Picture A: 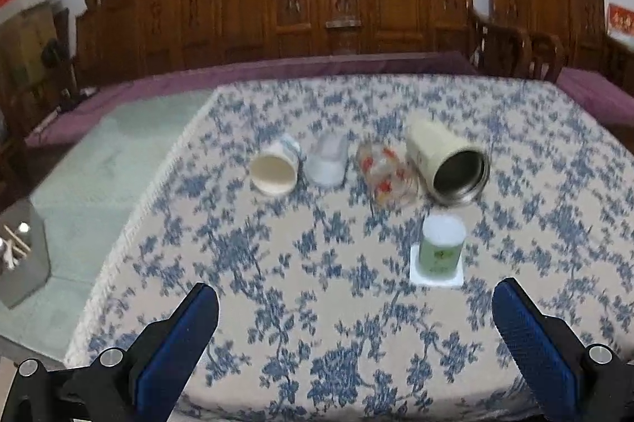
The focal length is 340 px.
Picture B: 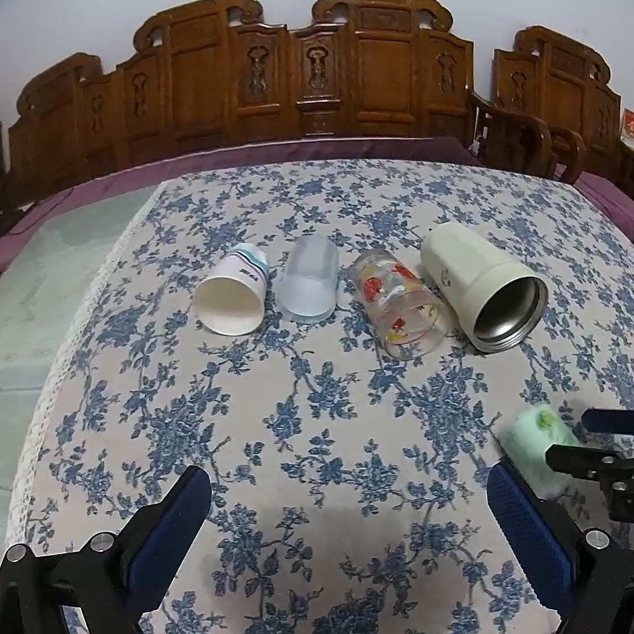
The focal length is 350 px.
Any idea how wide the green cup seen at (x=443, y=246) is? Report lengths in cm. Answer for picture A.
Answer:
The span of the green cup seen at (x=443, y=246) from edge to edge is 4.5 centimeters.
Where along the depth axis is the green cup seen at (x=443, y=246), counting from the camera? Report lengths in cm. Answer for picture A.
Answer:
The green cup seen at (x=443, y=246) appears at a camera distance of 34.0 centimeters.
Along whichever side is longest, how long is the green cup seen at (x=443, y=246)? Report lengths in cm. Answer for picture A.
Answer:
The estimate for the length of the green cup seen at (x=443, y=246) is 7.3 centimeters.
